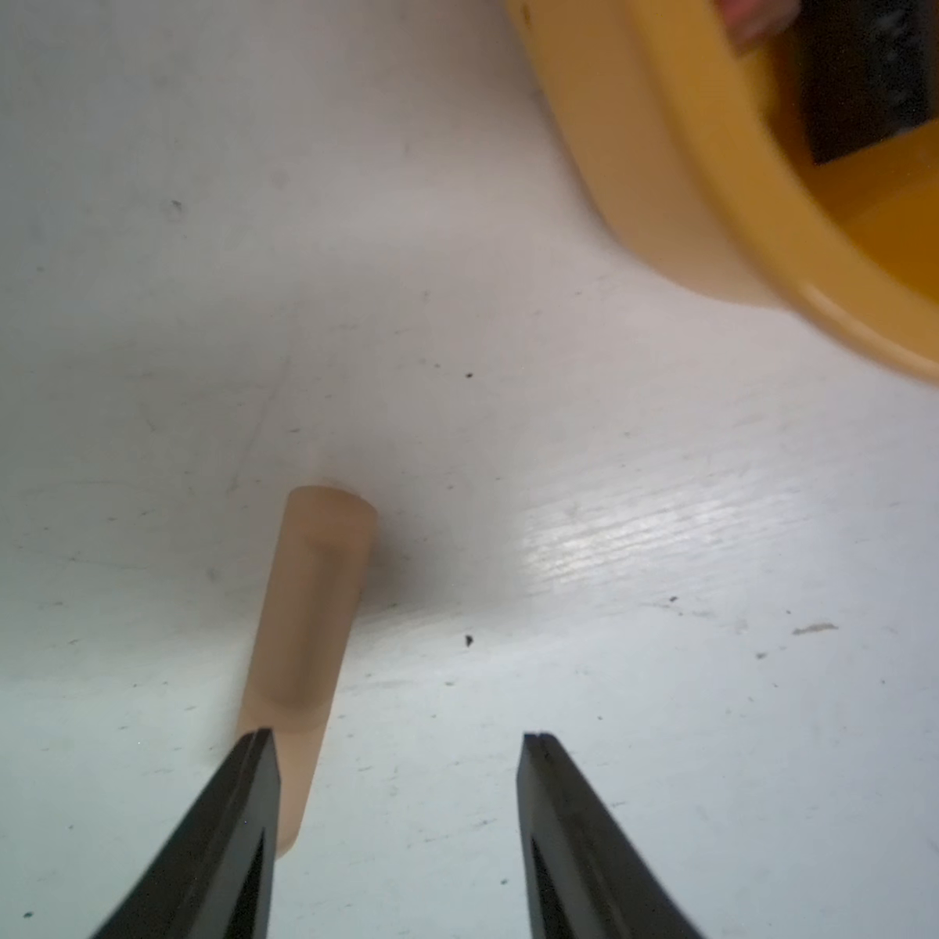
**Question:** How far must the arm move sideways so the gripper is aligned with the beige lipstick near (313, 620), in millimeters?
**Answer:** Left by 24 millimeters.

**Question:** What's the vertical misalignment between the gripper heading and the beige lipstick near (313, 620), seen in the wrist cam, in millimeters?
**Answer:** Up by 2 millimeters.

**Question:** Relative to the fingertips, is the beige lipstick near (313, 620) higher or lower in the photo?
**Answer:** Higher.

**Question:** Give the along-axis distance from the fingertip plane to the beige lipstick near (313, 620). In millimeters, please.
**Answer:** 32 millimeters.

